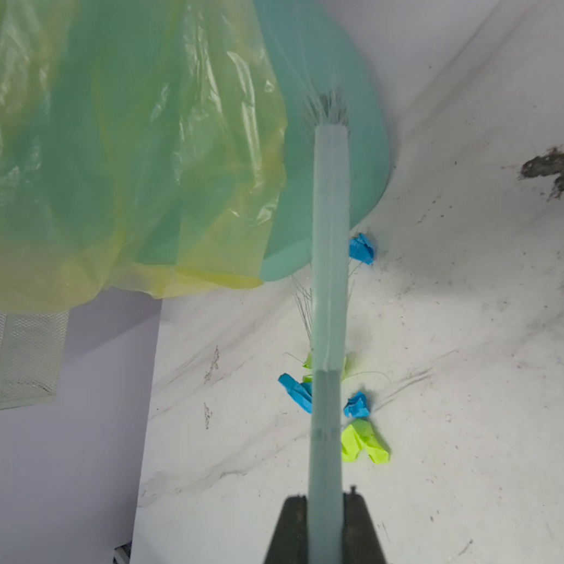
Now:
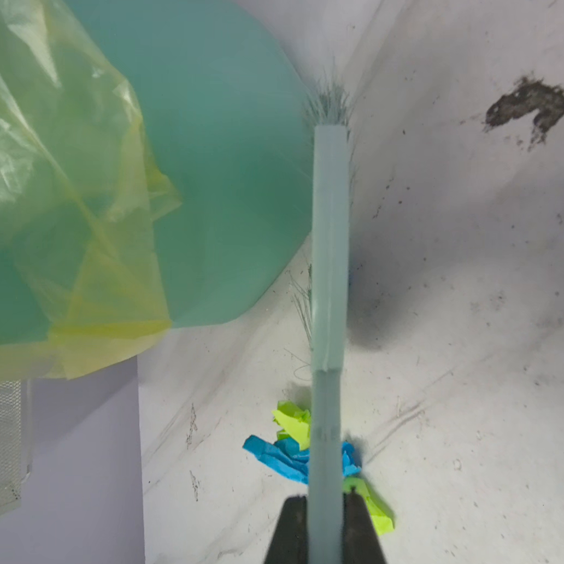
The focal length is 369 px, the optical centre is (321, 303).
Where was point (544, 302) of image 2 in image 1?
[535, 311]
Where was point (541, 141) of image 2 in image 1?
[557, 197]
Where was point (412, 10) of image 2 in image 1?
[481, 69]
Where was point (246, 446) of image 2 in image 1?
[280, 379]
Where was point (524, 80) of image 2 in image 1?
[554, 150]
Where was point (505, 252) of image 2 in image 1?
[515, 271]
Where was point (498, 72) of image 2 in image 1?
[536, 138]
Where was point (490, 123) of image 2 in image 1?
[523, 174]
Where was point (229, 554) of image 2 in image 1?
[232, 474]
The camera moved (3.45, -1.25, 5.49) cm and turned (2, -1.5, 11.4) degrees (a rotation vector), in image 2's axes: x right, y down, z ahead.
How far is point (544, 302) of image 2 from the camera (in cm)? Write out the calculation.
Match in image 1: (535, 311)
Lens distortion: small
With the camera's turn undone = (535, 311) rotated by (-2, 1.5, -11.4) degrees = (546, 280)
Disparity in y = 280 − 302 = -22 px
Pixels from centre = 280 − 303 = -23 px
Depth = (focal length × move down − pixels from centre × move ahead) / disparity = (369 × (-1.25) − (-23) × 5.49) / (-22) = (-461.25 − (-126.27)) / (-22) = -334.98 / (-22) = 15.2 cm
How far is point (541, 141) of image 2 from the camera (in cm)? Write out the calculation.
Match in image 1: (557, 197)
Lens distortion: small, but non-square pixels can throw off triangulation
Estimated depth ≈ 14.5 cm
